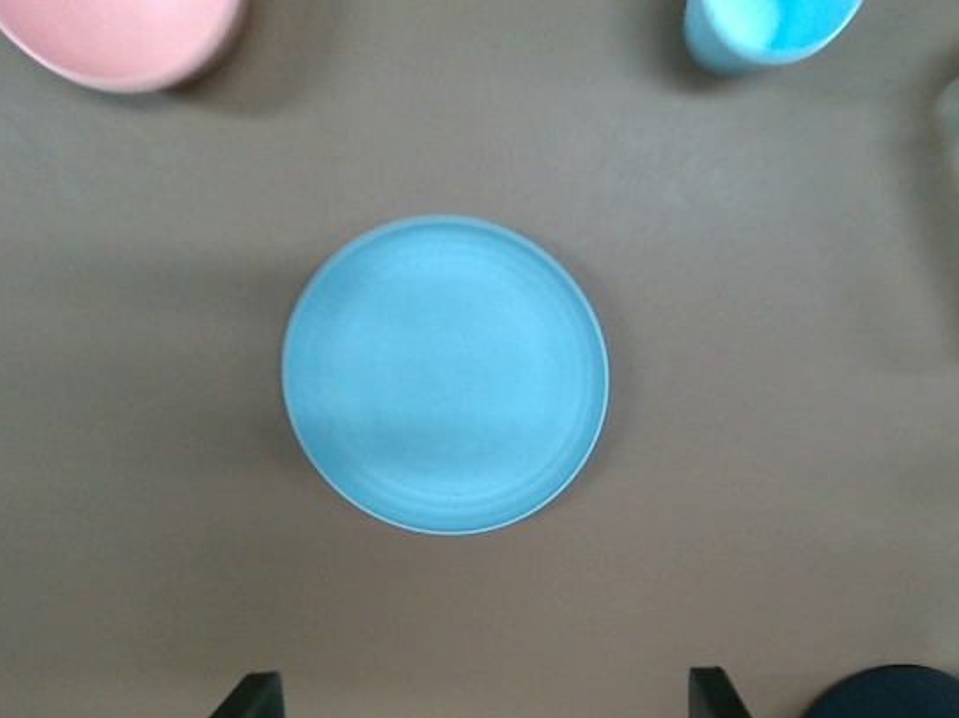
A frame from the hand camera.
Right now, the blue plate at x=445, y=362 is 294 millimeters from the gripper tips.
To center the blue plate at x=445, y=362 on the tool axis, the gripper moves 43 millimeters left and 69 millimeters up.
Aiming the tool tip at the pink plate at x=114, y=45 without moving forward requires 216 millimeters left and 243 millimeters up.
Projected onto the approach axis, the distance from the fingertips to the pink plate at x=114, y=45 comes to 238 millimeters.
